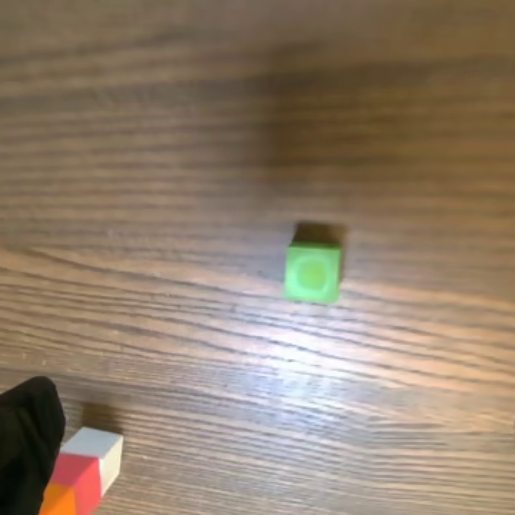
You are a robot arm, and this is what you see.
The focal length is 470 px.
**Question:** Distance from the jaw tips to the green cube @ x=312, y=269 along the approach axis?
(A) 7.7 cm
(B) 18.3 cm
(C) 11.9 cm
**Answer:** C

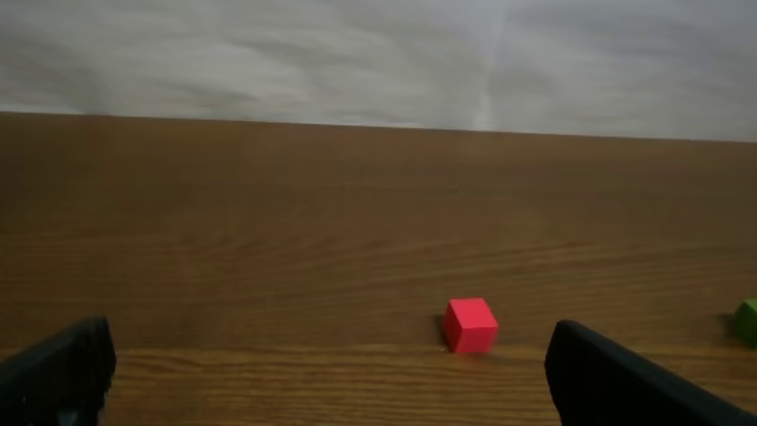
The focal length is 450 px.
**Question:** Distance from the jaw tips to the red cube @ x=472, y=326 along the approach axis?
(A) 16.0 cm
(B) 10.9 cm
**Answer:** A

